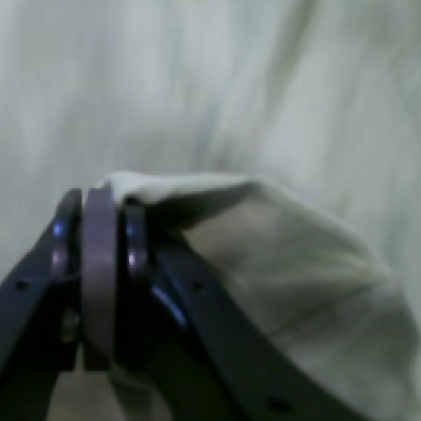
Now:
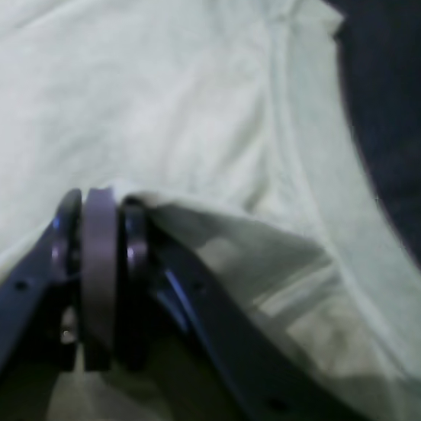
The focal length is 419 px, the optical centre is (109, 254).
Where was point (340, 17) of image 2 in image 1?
out of view
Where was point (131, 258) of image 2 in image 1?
on the gripper
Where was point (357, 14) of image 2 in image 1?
out of view
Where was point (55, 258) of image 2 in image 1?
on the gripper
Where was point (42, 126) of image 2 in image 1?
out of view
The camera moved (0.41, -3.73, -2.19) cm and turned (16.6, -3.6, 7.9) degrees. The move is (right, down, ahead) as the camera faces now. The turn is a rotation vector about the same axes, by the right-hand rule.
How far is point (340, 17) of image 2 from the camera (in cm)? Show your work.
Match in image 1: out of view, so can't triangulate
Estimated depth ≈ 19.1 cm
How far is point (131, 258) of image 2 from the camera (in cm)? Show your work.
Match in image 1: it moves with the camera, so can't triangulate
Estimated depth ≈ 9.2 cm
